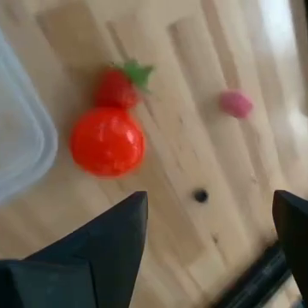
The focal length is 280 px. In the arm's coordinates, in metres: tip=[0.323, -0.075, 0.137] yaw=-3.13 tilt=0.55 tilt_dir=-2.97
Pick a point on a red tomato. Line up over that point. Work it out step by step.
Red tomato: at (107, 141)
Spot straight below the gripper: (124, 144)
Offset right in the picture ≈ -0.011 m
Offset up in the picture ≈ 0.003 m
Picture right, in the arm's axes = (cos(yaw), sin(yaw)) = (cos(-3.13), sin(-3.13)) = (-1.000, -0.012)
Picture up, in the arm's axes = (-sin(yaw), cos(yaw)) = (0.012, -1.000)
Move = offset right × picture right + offset up × picture up = -0.011 × (-1.000, -0.012) + 0.003 × (0.012, -1.000) = (0.011, -0.003) m
Goal = tip + move = (0.323, -0.075) + (0.011, -0.003) = (0.334, -0.078) m
Length of the move = √(0.011² + (-0.003)²) = 0.011 m
Lined up to begin with (within 0.02 m)? 0.011 < 0.02, so yes
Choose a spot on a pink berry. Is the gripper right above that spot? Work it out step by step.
Pink berry: at (235, 105)
Spot straight below the gripper: (124, 144)
Offset right in the picture ≈ 0.127 m
Offset up in the picture ≈ 0.020 m
Picture right, in the arm's axes = (cos(yaw), sin(yaw)) = (cos(-3.13), sin(-3.13)) = (-1.000, -0.012)
Picture up, in the arm's axes = (-sin(yaw), cos(yaw)) = (0.012, -1.000)
Move = offset right × picture right + offset up × picture up = 0.127 × (-1.000, -0.012) + 0.020 × (0.012, -1.000) = (-0.127, -0.022) m
Goal = tip + move = (0.323, -0.075) + (-0.127, -0.022) = (0.196, -0.097) m
Length of the move = √((-0.127)² + (-0.022)²) = 0.129 m
Lined up (within 0.02 m)? 0.129 ≥ 0.02, so no
